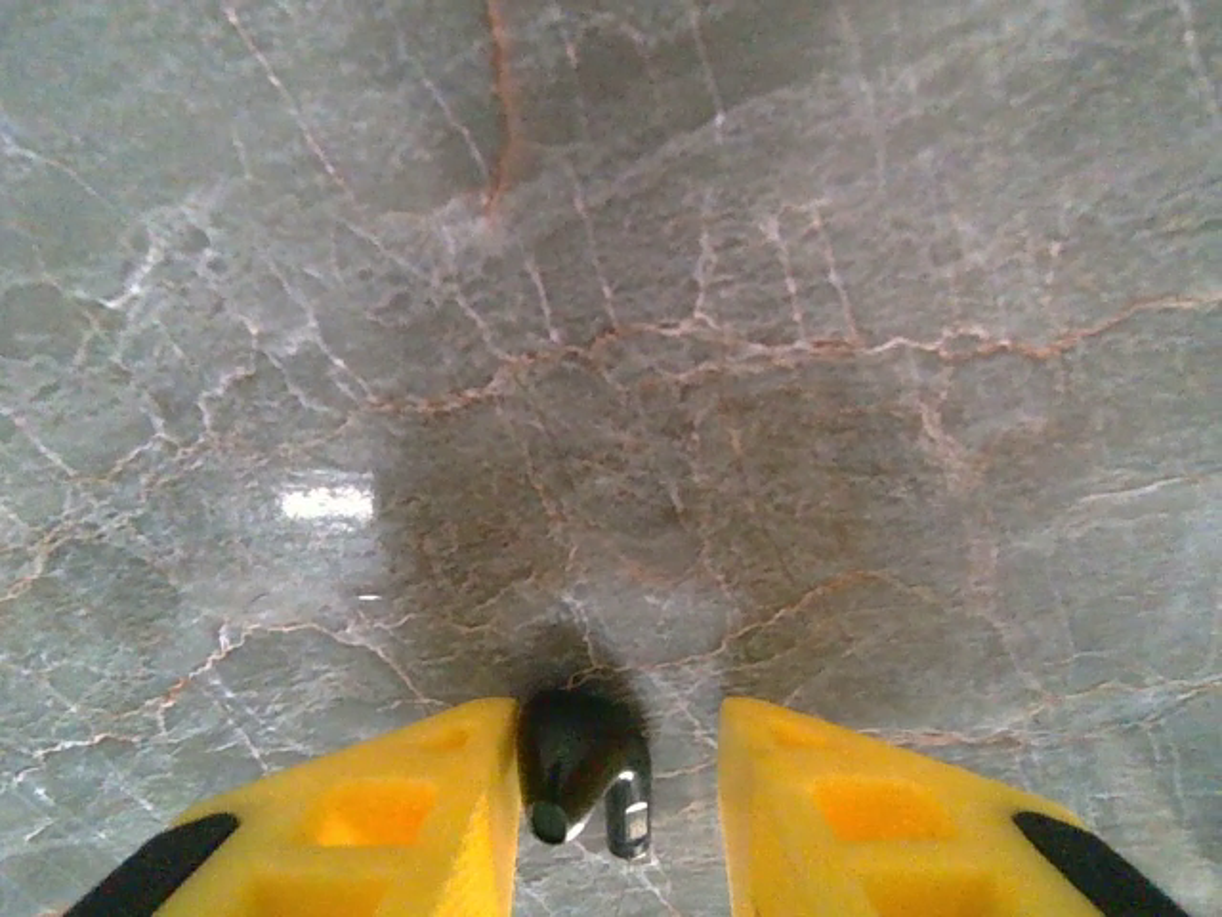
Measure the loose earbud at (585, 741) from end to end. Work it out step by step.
Actual size ≈ 1.6 cm
Opposite edges: (585, 681), (585, 826)
Size in the image = 826 - 681 = 145 px
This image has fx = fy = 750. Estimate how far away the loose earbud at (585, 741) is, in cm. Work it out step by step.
Depth = focal length * actual size / size in the image = 750 * 1.6 / 145 = 8.3 cm
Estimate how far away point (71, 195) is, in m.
0.065
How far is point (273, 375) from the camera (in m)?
0.073
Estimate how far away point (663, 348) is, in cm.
7.1
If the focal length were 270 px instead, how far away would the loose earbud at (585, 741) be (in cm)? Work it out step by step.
Depth = focal length * actual size / size in the image = 270 * 1.6 / 145 = 3.0 cm
